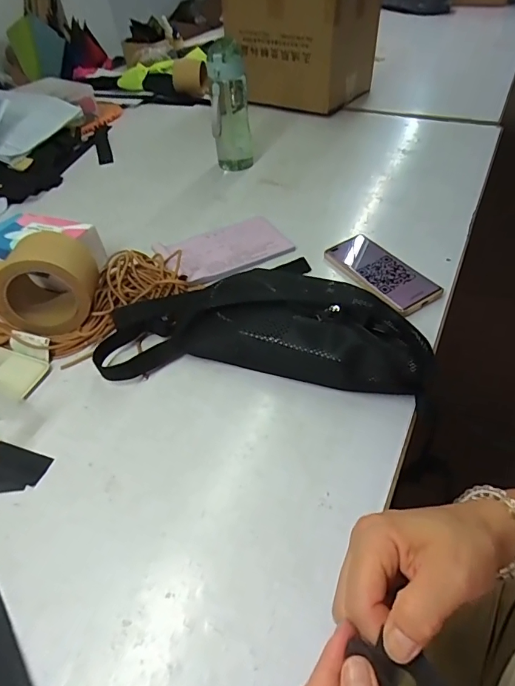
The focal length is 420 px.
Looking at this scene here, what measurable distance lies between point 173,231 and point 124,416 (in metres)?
0.415

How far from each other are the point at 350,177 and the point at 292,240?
0.756 metres

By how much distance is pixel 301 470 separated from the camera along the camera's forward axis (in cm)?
40.5

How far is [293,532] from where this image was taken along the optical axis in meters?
0.368

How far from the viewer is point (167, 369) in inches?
19.47

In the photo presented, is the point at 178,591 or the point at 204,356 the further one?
the point at 204,356

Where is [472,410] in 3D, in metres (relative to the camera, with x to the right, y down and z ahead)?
(0.865, 0.272, 1.683)

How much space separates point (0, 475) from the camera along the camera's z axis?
418 millimetres

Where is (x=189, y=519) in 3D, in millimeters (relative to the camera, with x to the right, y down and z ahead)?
(-60, 157, 381)

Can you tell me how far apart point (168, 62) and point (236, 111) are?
0.582 metres

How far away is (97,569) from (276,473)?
0.558ft

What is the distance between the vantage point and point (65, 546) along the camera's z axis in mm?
371

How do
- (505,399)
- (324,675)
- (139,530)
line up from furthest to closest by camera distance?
(505,399) → (139,530) → (324,675)

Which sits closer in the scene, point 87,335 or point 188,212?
point 87,335

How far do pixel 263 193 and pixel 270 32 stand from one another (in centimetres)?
44.6

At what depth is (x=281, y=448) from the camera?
0.420 m

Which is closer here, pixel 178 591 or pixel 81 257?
pixel 178 591

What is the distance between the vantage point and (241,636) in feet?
1.053

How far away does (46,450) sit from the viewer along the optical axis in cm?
43.5

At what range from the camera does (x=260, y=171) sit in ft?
2.619

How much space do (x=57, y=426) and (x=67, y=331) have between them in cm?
13.1

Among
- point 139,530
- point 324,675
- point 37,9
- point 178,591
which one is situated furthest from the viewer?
point 37,9

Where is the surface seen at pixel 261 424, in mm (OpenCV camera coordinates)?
(5, 85, 440)
